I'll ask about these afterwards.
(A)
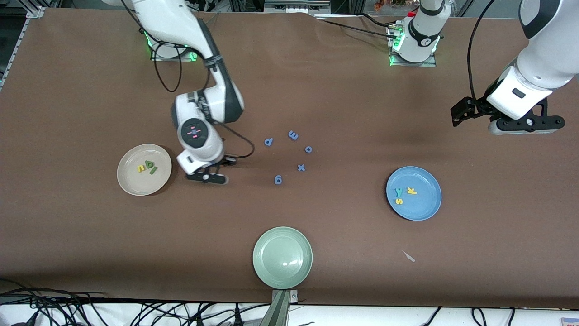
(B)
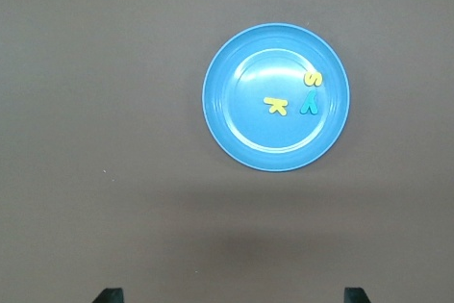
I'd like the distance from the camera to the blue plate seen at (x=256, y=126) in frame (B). 0.521 m.
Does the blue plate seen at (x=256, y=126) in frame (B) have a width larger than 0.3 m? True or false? False.
